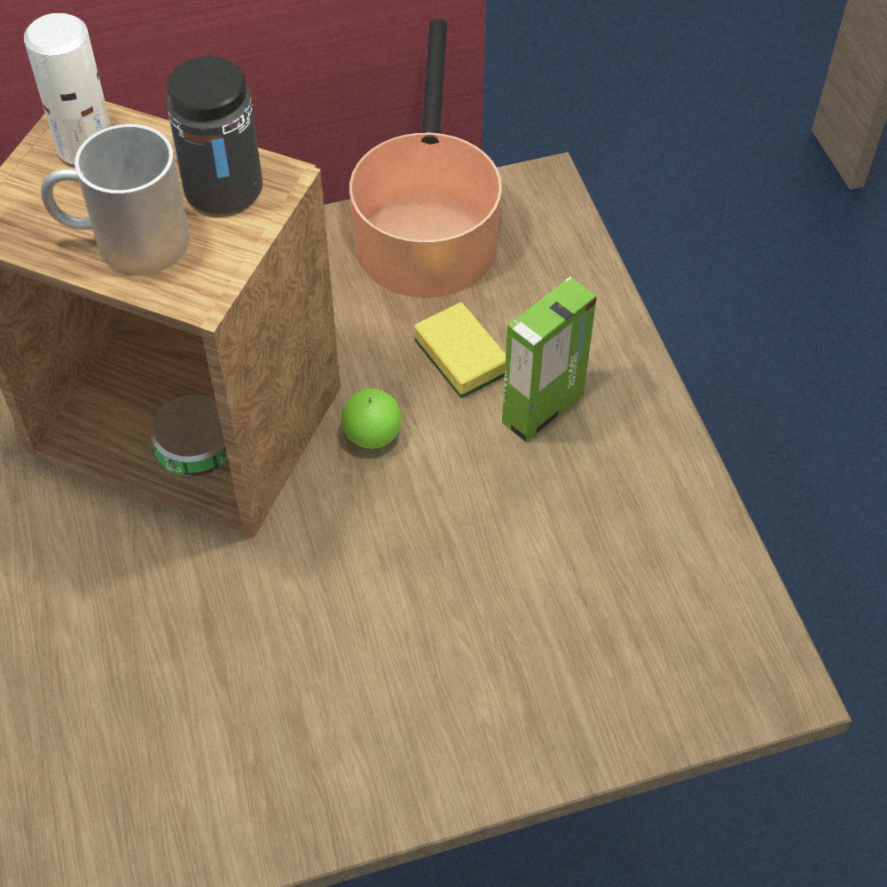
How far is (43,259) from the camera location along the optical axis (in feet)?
4.15

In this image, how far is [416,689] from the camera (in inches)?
54.73

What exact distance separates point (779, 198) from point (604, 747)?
179.8 cm

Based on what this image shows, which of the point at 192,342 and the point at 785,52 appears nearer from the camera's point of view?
the point at 192,342

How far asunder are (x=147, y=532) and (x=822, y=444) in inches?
56.76

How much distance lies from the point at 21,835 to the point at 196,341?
563 millimetres

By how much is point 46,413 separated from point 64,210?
0.30m

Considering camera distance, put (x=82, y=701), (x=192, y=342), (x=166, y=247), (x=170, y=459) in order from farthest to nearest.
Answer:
1. (x=192, y=342)
2. (x=170, y=459)
3. (x=82, y=701)
4. (x=166, y=247)

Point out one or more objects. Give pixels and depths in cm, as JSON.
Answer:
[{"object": "jar", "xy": [214, 134], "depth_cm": 121.4}]

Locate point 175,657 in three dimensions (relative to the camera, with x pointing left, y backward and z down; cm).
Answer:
(25.7, -140.9, 20.5)

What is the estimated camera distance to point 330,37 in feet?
6.60

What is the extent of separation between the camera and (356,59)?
2056 millimetres

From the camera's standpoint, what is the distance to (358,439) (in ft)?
4.98

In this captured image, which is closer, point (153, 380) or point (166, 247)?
point (166, 247)

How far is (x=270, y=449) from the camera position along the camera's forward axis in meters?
1.45

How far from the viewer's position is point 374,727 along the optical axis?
1368 millimetres

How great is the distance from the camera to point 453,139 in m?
1.68

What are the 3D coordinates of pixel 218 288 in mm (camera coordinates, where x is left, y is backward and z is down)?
(191, -1247, -131)
